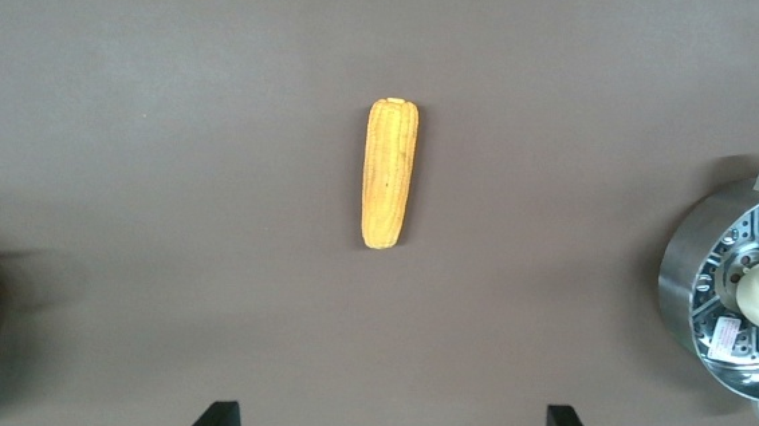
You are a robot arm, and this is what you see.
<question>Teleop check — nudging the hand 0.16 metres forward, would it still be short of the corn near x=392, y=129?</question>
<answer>yep</answer>
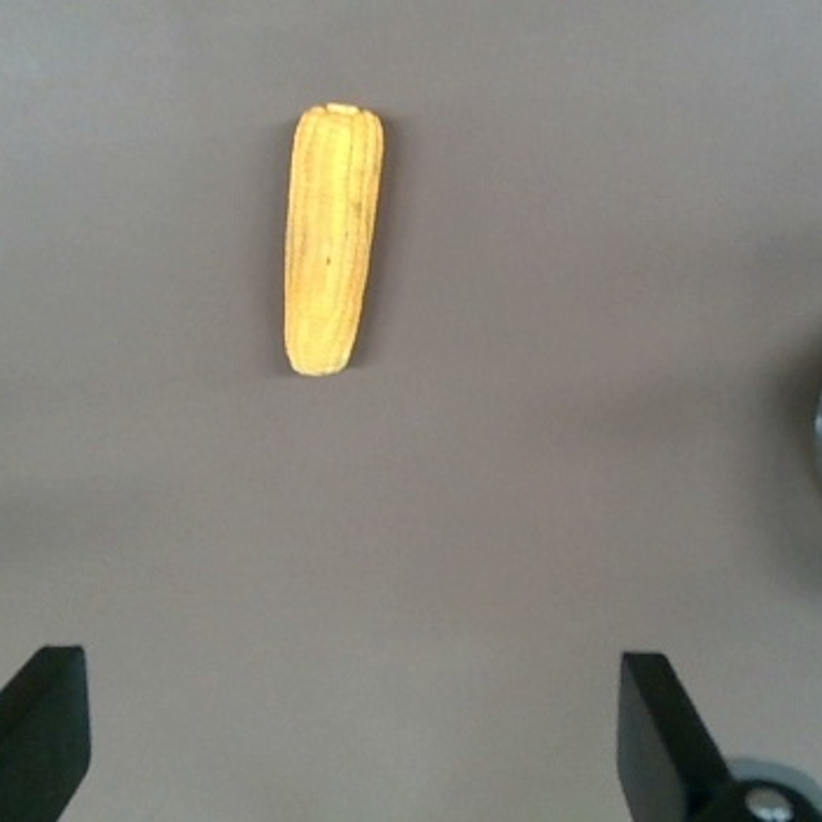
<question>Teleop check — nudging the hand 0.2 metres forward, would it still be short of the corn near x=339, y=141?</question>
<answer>yep</answer>
